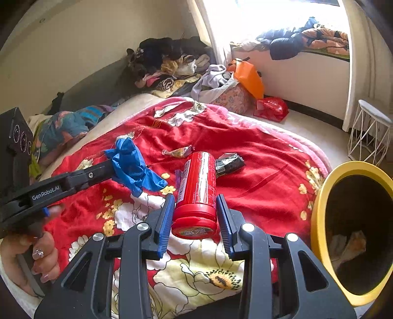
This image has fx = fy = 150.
**In the real world, how wide is the red cylindrical can at column 196, row 191? Use a full sentence.**
The span of the red cylindrical can at column 196, row 191 from edge to edge is 3.2 cm.

**How far off is the orange bag at column 248, row 78 from whoever took this picture? Use a full sentence.**
From where the picture was taken, the orange bag at column 248, row 78 is about 122.3 cm away.

**How far is the red cylindrical can at column 196, row 191 from the glove at column 132, row 166? Use a full sentence.**
distance from the red cylindrical can at column 196, row 191 to the glove at column 132, row 166 is roughly 6.7 cm

**How far off is the red bag at column 271, row 108 from the orange bag at column 248, row 78? Use a full sentence.**
The estimated distance from the red bag at column 271, row 108 to the orange bag at column 248, row 78 is 35.9 cm.

**Compare the glove at column 132, row 166 with the bed at column 221, row 135: which one is closer to the camera? Use a full sentence.**
Between the glove at column 132, row 166 and the bed at column 221, row 135, the one more in the foreground is the glove.

**From the camera, how far is the red bag at column 271, row 108? Use a full sentence.**
Along the camera's viewing axis, the red bag at column 271, row 108 is 122.9 cm out.

